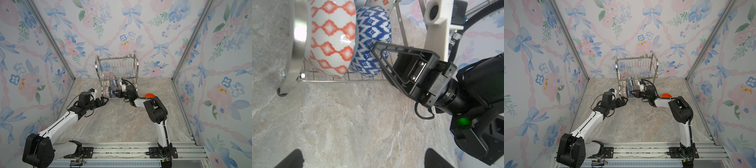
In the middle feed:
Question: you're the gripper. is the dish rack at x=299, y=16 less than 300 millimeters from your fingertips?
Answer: Yes

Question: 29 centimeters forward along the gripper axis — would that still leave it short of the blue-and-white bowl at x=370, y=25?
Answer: No

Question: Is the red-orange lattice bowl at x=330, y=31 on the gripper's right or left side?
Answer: Left

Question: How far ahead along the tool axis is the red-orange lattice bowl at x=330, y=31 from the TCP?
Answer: Around 8.0 centimeters

